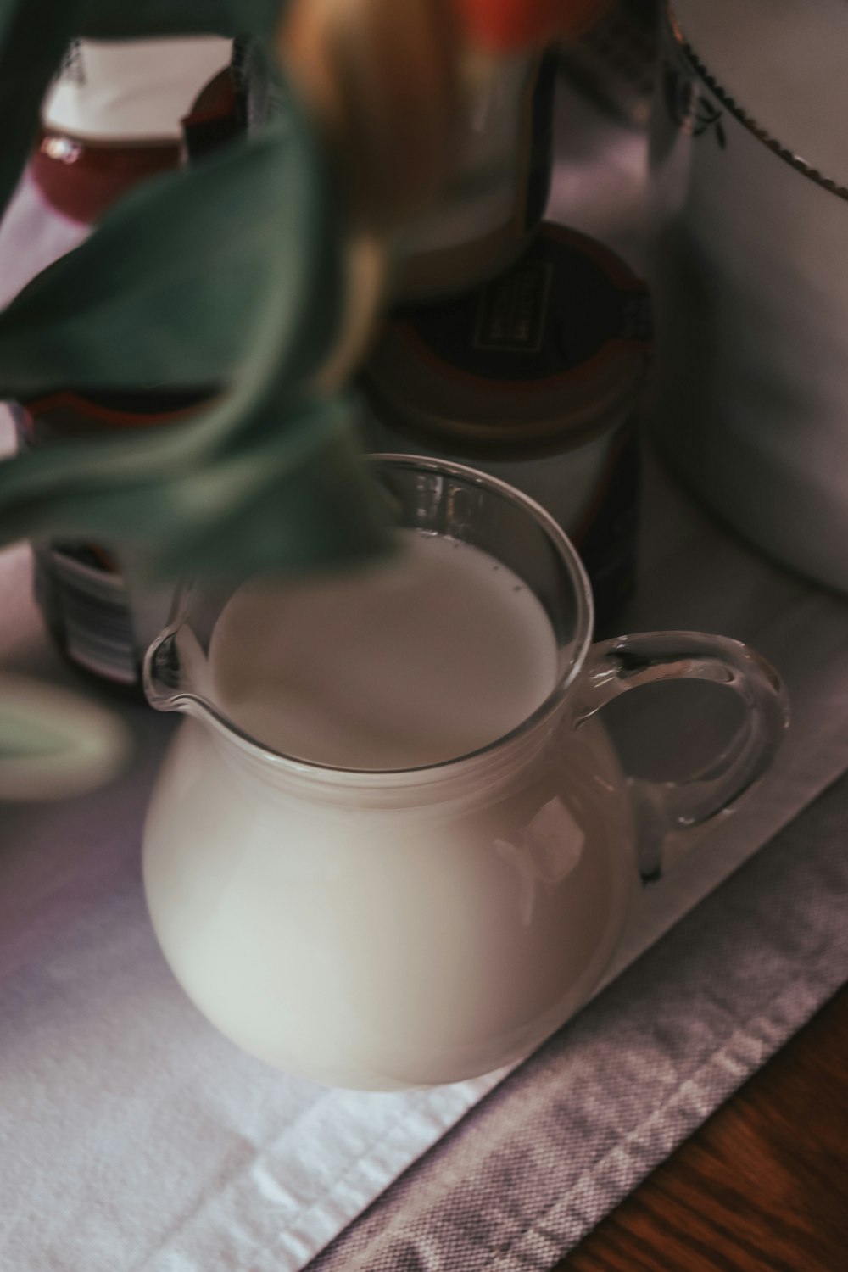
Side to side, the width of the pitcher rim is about 9.0 cm.
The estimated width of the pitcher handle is 4.1 cm.
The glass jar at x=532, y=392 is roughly 7.8 cm across.
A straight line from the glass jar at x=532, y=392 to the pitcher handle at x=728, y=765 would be 9.6 cm long.
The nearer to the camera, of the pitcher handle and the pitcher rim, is the pitcher rim.
